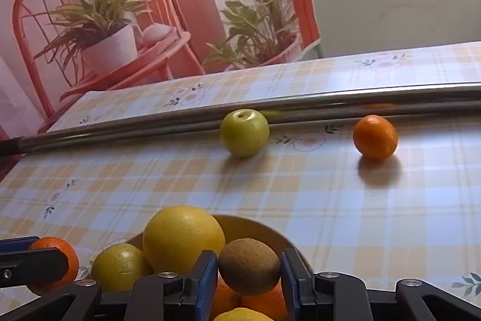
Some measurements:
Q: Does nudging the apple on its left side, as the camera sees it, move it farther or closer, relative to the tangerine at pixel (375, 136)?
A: closer
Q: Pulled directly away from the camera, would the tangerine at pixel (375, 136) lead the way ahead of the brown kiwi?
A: yes
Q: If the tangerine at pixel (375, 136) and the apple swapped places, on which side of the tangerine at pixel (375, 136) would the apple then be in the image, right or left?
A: right
